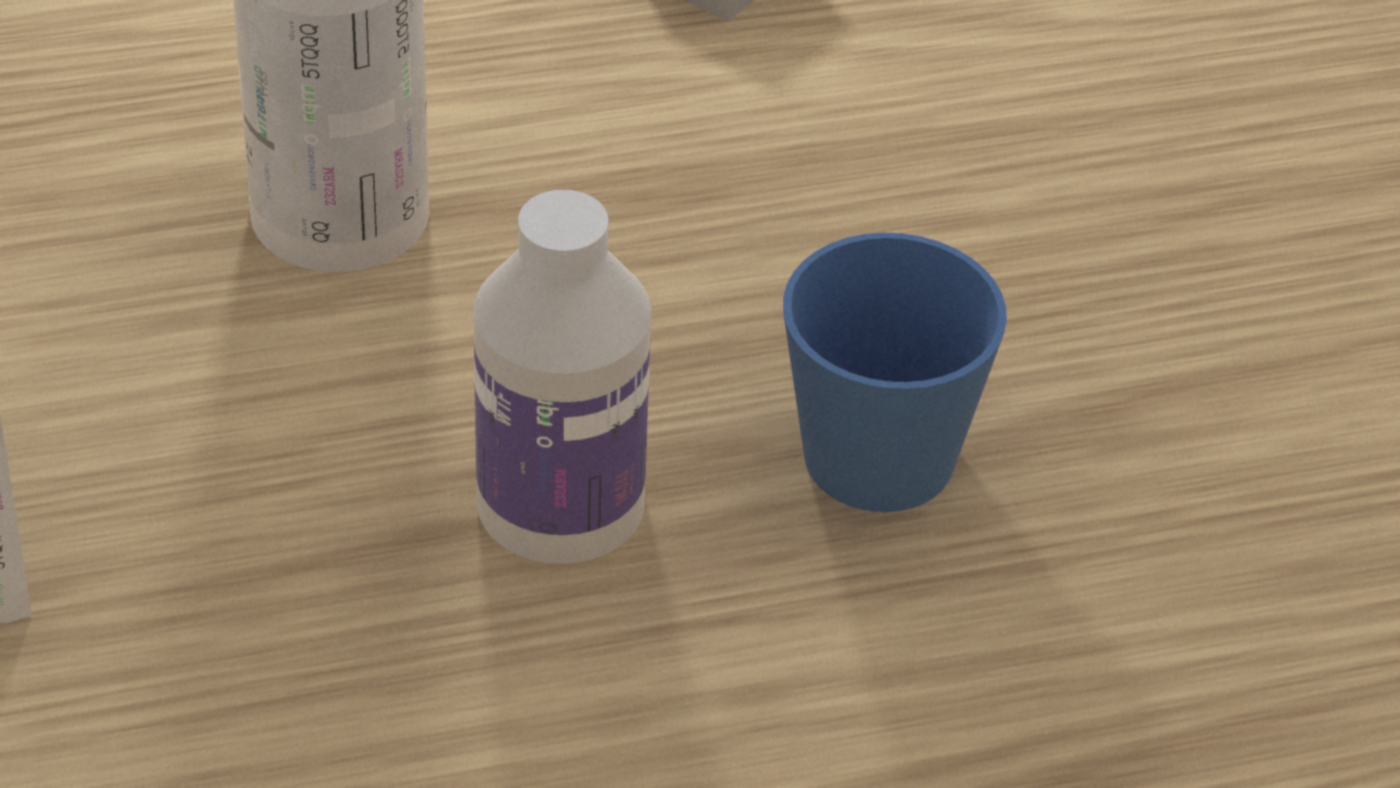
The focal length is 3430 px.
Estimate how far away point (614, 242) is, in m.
1.339
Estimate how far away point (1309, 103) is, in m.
1.413
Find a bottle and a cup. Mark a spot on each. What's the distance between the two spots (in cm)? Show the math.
Bottle: at (561, 387), depth ~ 115.7 cm
Cup: at (889, 336), depth ~ 126.0 cm
Offset across the image ~ 11.8 cm
Depth offset = 126.0 - 115.7 = 10.3 cm
Total distance = sqrt(offset across the image**2 + depth offset**2) = sqrt(11.8**2 + 10.3**2) = 15.7 cm
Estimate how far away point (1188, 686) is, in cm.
119.0
